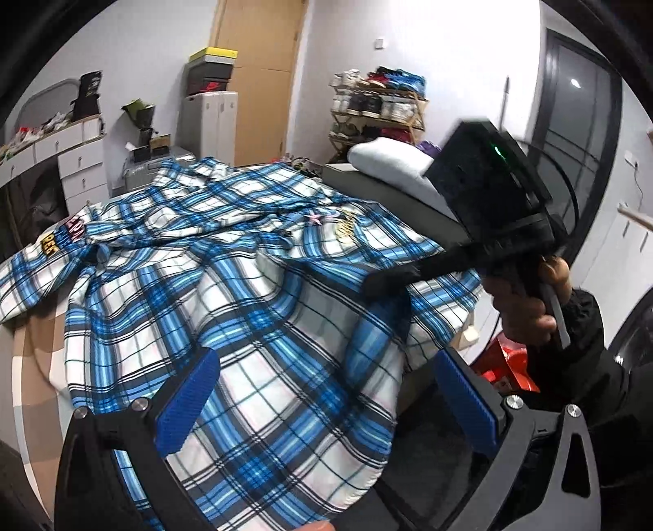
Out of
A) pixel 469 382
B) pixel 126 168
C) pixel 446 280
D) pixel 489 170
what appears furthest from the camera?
pixel 126 168

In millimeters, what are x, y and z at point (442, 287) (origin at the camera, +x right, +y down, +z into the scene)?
(162, 10, 331)

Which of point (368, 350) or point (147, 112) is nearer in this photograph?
point (368, 350)

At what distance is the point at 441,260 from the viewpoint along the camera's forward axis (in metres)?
0.147

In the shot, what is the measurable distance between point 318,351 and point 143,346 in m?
0.164

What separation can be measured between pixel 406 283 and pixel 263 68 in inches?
99.14

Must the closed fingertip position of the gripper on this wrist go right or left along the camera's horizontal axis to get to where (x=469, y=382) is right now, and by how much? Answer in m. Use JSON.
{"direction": "right", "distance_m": 0.052}

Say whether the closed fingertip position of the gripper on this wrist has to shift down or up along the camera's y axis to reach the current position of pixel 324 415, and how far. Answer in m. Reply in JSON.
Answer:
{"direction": "down", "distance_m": 0.068}

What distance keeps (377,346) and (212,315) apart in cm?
13.7

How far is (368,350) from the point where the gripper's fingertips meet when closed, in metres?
0.064

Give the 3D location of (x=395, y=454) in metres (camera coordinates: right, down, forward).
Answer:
(0.066, 0.168, 0.198)

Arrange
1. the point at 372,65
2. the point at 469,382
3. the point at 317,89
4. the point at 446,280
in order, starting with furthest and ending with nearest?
1. the point at 317,89
2. the point at 372,65
3. the point at 446,280
4. the point at 469,382

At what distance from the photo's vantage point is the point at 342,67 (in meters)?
1.607

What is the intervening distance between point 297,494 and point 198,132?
6.192ft

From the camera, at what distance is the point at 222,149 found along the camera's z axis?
1.518 meters

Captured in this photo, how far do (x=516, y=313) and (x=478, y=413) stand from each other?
14.5 cm

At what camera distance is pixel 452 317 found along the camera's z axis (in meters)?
0.285

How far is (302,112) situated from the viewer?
210.7 cm

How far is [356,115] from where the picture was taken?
1416 millimetres

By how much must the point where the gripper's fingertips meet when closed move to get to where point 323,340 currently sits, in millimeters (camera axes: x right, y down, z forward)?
(-3, 17, 87)

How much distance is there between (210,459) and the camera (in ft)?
0.405

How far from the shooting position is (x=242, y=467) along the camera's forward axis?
12.8cm

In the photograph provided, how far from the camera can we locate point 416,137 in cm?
139.1

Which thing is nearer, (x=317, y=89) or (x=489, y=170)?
(x=489, y=170)

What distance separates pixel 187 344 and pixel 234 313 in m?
0.052

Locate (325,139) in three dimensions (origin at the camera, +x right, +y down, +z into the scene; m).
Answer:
(-0.018, -1.275, 2.056)

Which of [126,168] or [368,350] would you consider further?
[126,168]
